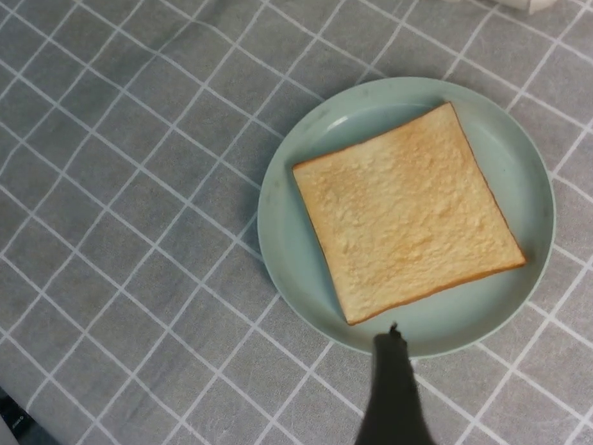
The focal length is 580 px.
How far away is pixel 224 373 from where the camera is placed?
391 mm

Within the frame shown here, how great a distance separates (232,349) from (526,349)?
18.8 centimetres

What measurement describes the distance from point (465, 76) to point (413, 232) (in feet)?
0.41

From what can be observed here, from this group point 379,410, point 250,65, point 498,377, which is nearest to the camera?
point 379,410

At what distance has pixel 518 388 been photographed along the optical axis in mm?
355

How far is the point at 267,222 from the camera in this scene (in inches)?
15.79

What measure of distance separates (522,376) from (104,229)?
30.8 centimetres

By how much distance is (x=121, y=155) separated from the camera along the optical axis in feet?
1.48

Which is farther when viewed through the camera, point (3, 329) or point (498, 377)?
point (3, 329)

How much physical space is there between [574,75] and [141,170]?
31.4 cm

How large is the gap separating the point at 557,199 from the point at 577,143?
42mm

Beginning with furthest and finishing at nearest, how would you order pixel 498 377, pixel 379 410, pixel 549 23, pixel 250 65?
pixel 250 65 > pixel 549 23 > pixel 498 377 > pixel 379 410

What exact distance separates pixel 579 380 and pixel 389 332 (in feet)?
0.37

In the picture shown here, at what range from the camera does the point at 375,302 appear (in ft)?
1.21

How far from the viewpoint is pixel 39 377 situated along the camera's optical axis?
417mm

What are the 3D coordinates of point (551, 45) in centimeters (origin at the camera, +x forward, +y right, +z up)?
(40.4, 17.4, 12.0)

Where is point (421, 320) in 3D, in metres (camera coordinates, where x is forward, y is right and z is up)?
(0.374, 0.080, -0.063)

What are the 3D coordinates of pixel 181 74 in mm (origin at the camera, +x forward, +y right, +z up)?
(455, -89, 116)

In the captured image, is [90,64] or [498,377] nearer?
[498,377]

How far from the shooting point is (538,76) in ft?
1.32

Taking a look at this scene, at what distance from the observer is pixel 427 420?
0.36 m

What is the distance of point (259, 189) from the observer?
1.388ft

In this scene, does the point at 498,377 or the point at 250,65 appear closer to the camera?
the point at 498,377
